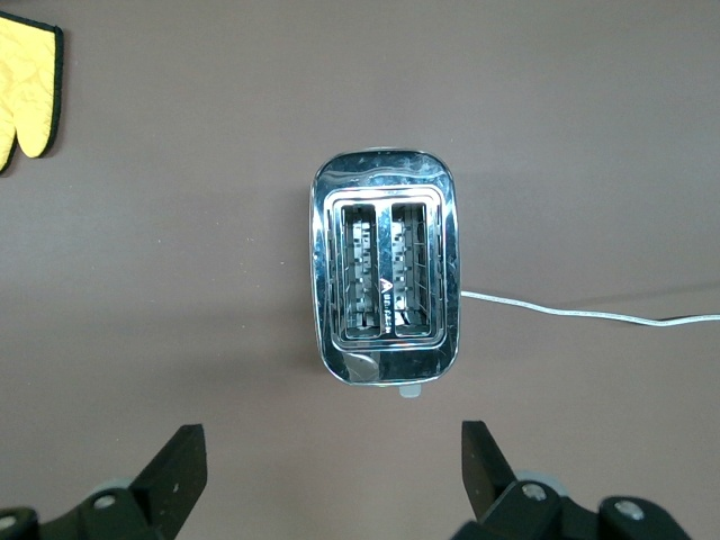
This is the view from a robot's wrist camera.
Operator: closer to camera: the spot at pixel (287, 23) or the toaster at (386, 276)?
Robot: the toaster at (386, 276)
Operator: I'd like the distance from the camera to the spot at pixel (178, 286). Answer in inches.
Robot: about 24.9 inches
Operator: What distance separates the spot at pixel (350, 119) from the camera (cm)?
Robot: about 61.5 centimetres
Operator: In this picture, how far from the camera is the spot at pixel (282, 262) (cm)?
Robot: about 63.1 centimetres
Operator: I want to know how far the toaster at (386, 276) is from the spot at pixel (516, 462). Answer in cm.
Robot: about 40.2 centimetres
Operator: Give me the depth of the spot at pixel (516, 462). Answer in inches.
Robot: about 25.7 inches
